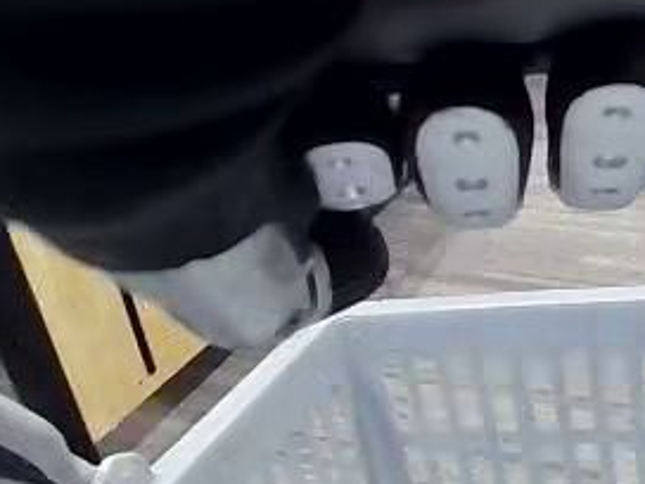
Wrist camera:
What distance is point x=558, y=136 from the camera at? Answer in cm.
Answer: 8.1
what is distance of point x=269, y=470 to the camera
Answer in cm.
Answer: 25.8
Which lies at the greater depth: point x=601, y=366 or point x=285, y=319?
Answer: point x=601, y=366
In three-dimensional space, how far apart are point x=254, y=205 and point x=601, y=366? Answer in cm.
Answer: 21.4
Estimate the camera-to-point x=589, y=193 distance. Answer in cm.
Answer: 8.8
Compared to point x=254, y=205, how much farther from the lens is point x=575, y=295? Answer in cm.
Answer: 17.4
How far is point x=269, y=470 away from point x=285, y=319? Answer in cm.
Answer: 16.8
